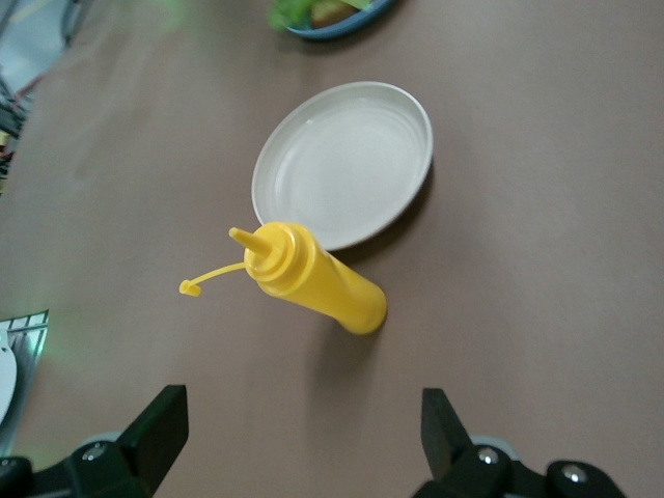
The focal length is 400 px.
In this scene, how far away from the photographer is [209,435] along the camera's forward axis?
14.77 inches

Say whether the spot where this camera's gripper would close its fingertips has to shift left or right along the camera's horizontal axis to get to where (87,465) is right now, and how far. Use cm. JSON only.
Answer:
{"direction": "left", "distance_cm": 5.1}

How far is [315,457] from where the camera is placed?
0.324 m

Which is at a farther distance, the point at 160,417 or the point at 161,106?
the point at 161,106

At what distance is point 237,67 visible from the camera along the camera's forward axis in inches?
23.54

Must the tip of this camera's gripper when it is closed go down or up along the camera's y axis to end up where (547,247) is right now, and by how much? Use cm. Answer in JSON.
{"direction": "up", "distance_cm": 6.2}

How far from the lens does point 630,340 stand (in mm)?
267

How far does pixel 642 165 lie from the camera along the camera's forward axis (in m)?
0.306

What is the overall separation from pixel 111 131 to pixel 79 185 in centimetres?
10.7

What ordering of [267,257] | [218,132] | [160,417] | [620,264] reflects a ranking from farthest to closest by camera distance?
1. [218,132]
2. [620,264]
3. [267,257]
4. [160,417]

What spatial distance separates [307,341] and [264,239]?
17.6 centimetres

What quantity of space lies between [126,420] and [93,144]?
0.491m

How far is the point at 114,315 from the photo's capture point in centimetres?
49.8

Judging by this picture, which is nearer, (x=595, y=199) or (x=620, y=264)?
(x=620, y=264)

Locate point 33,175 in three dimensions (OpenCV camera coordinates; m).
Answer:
(-0.562, -0.140, 0.742)

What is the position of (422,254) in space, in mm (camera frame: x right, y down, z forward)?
(78, 3, 355)

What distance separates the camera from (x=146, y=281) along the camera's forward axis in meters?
0.498

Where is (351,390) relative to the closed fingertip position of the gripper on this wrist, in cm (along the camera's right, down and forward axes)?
(2.5, 5.7, 17.0)

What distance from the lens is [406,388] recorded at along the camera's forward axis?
31.6 cm

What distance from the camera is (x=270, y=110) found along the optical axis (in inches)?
20.68

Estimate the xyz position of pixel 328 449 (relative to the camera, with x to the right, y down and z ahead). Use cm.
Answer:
(-0.5, 16.0, 32.2)

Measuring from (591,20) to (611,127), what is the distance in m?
0.125

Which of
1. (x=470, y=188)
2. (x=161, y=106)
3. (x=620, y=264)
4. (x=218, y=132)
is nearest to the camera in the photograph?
(x=620, y=264)

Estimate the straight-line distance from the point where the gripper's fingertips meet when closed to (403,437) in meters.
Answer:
0.172

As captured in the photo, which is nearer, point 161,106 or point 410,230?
point 410,230

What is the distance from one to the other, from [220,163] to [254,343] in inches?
10.03

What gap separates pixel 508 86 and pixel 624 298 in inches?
8.76
